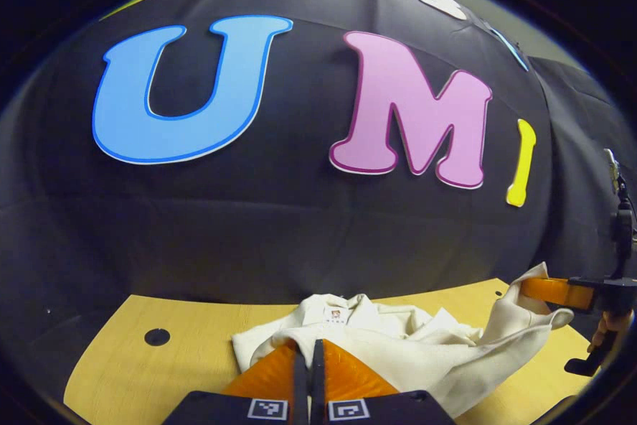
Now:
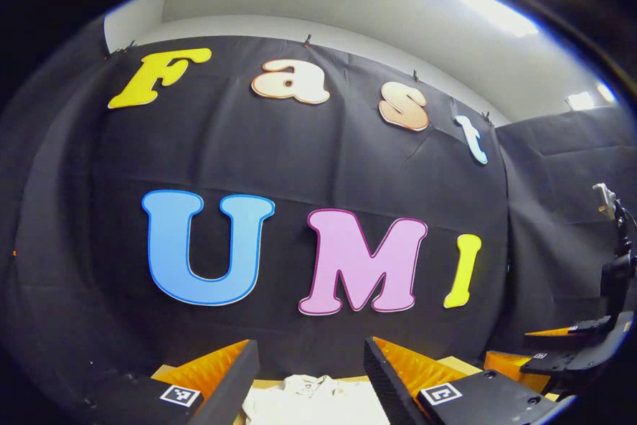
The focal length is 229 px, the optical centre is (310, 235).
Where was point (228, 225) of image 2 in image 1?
[219, 44]
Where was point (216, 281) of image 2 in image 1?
[190, 116]
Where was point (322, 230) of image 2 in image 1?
[365, 52]
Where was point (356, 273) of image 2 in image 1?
[416, 116]
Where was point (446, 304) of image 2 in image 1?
[508, 197]
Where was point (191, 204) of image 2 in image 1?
[169, 34]
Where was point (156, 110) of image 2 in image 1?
out of view
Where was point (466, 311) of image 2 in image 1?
[519, 219]
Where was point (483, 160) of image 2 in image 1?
[525, 67]
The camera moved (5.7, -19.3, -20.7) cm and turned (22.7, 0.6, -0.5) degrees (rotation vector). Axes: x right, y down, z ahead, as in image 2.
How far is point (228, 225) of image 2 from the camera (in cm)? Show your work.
In image 1: (219, 44)
Lens distortion: too large to triangulate
Estimated depth ≈ 51.0 cm
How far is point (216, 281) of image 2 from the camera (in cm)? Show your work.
In image 1: (190, 116)
Lens distortion: too large to triangulate
Estimated depth ≈ 50.1 cm
